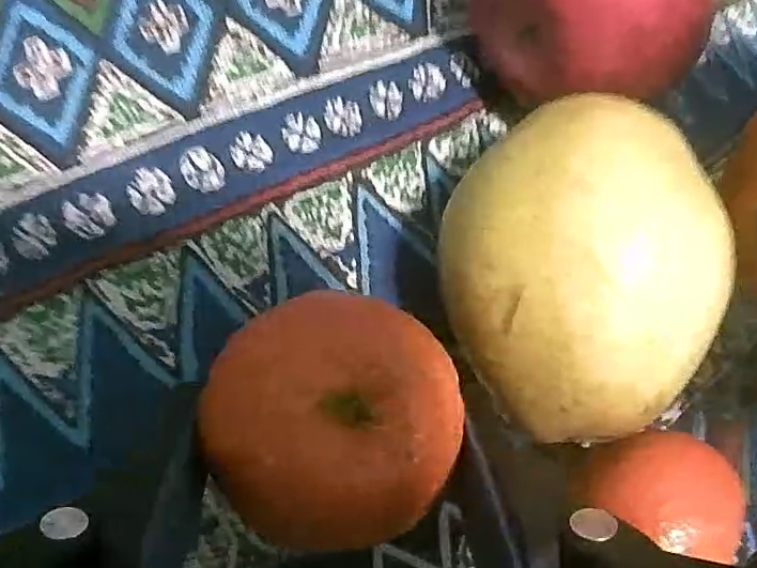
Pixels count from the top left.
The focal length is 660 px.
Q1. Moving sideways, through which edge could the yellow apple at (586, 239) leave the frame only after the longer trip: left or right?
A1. left

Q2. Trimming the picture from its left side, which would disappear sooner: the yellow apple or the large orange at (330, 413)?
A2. the large orange

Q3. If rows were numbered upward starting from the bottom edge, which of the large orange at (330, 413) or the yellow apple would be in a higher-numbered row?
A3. the yellow apple

